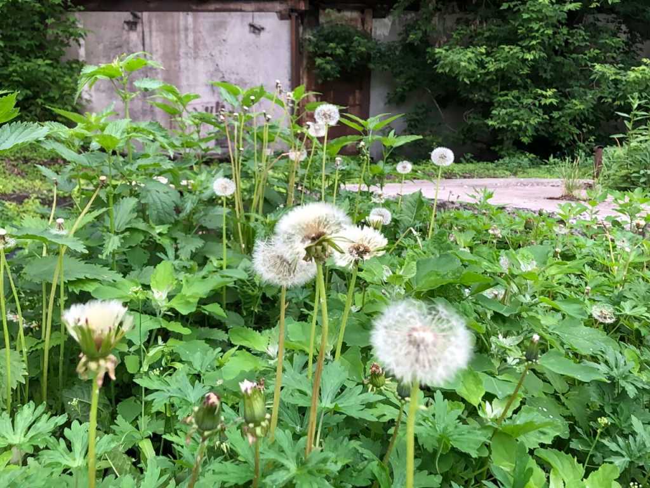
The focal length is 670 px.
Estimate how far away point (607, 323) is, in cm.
64.0
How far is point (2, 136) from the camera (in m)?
0.470
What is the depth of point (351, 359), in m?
0.495
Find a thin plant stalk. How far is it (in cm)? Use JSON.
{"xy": [320, 358], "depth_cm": 37.4}
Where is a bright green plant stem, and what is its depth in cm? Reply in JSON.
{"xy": [53, 295], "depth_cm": 53.9}
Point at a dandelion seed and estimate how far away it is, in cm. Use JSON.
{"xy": [421, 342], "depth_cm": 32.7}
